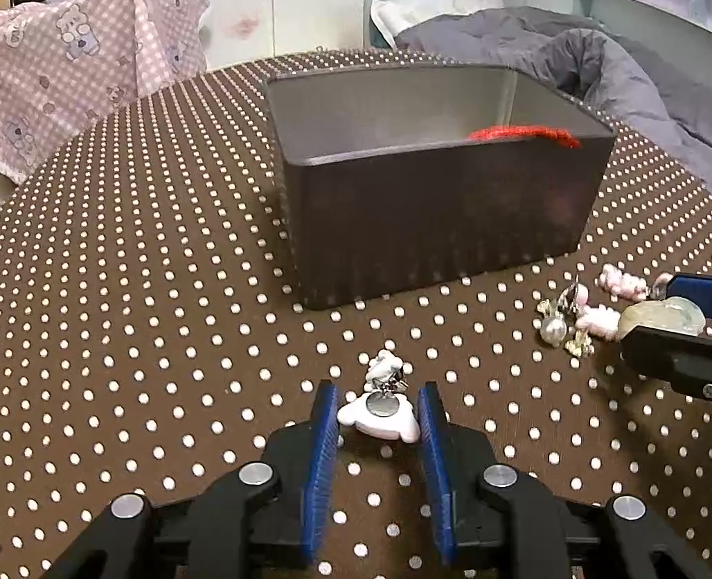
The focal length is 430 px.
Hey, which is nearer the camera, the spot at pixel (435, 445) or the spot at pixel (420, 86)? Tell me briefly. -> That would be the spot at pixel (435, 445).
Say the depth of the spot at pixel (134, 510). Use meters. Tell me briefly. -> Close to 0.064 m.
Depth estimate for the spot at pixel (134, 195), please. Use meters. Tell me briefly. -> I'd say 0.239 m.
Need the closer of the spot at pixel (254, 344) and the spot at pixel (648, 161) to the camera. Tell me briefly. -> Closer: the spot at pixel (254, 344)
Is the spot at pixel (126, 337) less than 0.3 m from the camera? Answer yes or no. -> Yes.
Between the spot at pixel (435, 445) and the spot at pixel (648, 161), how far is it in meters? Tell me briefly. -> Looks like 0.323 m.
